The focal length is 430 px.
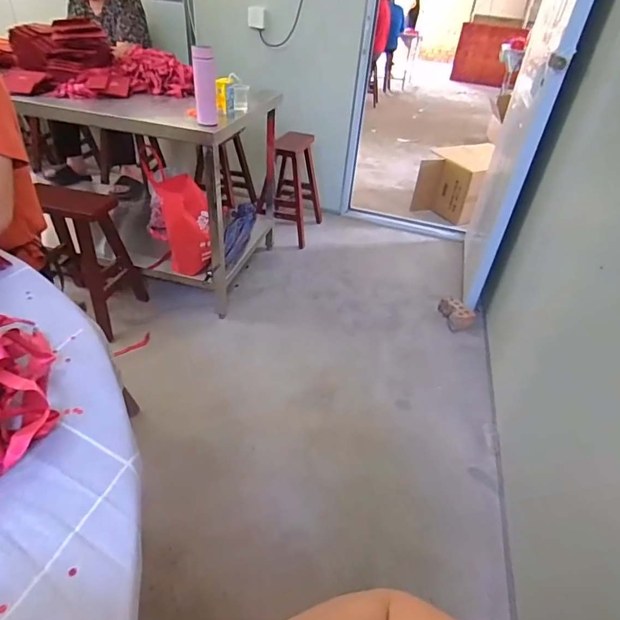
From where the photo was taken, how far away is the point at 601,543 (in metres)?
0.87

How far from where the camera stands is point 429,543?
114.8cm

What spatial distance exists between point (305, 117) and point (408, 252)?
943mm

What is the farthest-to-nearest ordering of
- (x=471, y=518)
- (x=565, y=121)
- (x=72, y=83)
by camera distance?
(x=72, y=83) → (x=565, y=121) → (x=471, y=518)

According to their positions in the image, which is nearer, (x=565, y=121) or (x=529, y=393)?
(x=529, y=393)

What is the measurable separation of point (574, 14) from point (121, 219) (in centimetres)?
211.0

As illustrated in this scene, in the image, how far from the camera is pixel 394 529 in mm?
1163

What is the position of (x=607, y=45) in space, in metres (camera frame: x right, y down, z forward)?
(0.811, -0.722, 1.137)

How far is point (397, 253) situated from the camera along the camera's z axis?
233.5 cm

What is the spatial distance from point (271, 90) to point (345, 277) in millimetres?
1119

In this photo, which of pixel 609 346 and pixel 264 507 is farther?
pixel 264 507

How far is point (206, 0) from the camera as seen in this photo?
6.913ft

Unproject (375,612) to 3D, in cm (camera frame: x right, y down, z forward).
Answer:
(4.3, 19.8, 28.5)

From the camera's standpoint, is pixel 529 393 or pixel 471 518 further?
pixel 471 518

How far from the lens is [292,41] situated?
7.019 feet

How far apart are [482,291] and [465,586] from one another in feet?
3.88

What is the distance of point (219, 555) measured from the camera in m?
1.12

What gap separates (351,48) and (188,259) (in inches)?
52.62

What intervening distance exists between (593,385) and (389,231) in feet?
5.94

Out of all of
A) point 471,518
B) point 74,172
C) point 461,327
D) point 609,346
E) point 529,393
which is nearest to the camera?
point 609,346

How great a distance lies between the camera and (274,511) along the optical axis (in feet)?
4.01

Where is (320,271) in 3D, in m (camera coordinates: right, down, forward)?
(0.055, -0.191, 2.131)

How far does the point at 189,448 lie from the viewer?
131.1 centimetres
